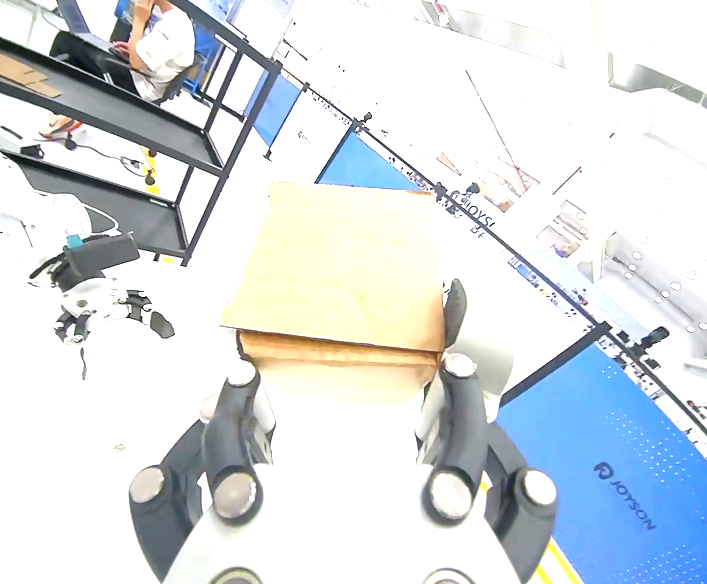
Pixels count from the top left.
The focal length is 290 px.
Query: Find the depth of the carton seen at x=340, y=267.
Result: 11 cm
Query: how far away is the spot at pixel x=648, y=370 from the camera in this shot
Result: 140 cm
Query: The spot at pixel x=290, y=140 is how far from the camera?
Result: 343 cm
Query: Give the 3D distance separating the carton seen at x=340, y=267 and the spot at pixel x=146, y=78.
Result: 199 cm
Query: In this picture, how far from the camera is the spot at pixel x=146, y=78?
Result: 138 cm
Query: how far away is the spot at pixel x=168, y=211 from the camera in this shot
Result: 111 cm
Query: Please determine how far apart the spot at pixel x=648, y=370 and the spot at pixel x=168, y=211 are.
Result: 236 cm
